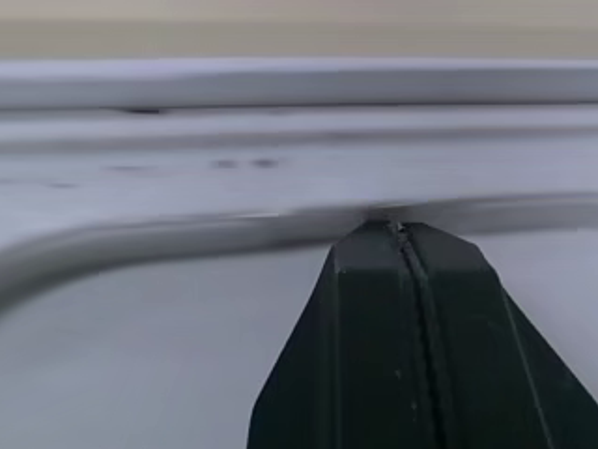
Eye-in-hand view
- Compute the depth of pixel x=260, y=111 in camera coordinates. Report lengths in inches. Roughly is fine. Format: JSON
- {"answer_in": 4}
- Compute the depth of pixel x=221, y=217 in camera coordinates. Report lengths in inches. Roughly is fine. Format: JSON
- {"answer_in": 4}
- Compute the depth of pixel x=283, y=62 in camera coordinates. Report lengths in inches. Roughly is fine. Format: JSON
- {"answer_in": 4}
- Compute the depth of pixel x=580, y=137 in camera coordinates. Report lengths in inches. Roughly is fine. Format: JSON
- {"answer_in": 4}
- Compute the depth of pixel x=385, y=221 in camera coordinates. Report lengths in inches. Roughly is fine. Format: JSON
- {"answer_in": 4}
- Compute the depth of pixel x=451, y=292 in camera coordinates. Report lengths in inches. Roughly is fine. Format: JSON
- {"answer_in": 3}
